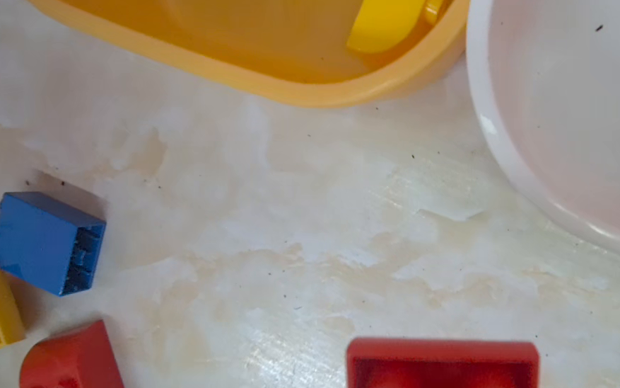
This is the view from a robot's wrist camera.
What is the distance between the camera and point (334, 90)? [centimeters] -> 13.1cm from the camera.
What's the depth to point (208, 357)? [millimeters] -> Its depth is about 230mm.
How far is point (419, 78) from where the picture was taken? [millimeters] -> Roughly 127mm.
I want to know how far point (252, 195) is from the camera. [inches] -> 8.7in from the camera.
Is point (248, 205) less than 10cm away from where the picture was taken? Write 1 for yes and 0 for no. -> 0
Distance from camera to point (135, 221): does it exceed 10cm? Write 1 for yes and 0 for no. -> 1
